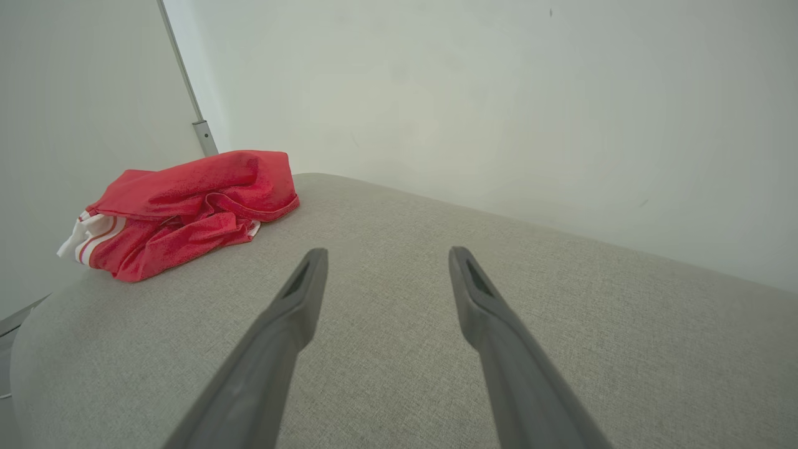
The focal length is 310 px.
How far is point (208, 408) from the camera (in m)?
0.056
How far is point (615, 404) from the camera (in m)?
0.189
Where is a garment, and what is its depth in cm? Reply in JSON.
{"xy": [192, 207], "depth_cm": 36.1}
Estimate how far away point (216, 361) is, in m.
0.241
